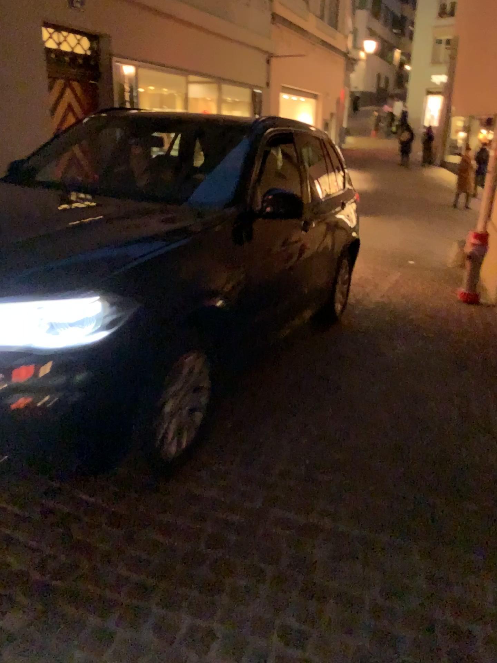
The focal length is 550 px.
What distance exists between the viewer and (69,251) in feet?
7.14

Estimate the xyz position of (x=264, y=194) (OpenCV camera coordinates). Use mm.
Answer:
(96, -750, 3150)

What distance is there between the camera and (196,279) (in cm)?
242

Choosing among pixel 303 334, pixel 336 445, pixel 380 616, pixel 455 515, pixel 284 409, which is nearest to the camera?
pixel 380 616

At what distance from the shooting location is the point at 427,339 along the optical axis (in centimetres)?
452

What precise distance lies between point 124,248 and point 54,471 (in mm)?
1040

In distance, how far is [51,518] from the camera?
2166mm

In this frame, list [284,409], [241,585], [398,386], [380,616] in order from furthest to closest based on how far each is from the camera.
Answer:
[398,386] → [284,409] → [241,585] → [380,616]

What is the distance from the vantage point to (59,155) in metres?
3.75

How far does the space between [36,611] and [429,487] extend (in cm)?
162

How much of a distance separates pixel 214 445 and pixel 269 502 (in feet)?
1.85

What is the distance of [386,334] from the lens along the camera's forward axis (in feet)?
15.3

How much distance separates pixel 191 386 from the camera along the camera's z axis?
256cm

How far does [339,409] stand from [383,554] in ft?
4.26

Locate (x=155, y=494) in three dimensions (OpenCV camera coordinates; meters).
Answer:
(-0.40, 0.74, 2.37)

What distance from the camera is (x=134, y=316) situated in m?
2.10

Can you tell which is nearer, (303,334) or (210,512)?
(210,512)

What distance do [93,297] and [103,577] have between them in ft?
3.27

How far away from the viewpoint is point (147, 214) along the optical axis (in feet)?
8.61

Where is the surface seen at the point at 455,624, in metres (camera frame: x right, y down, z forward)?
(0.63, 0.91, 1.65)

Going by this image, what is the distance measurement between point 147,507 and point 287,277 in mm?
1747

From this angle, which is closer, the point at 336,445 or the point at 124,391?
the point at 124,391
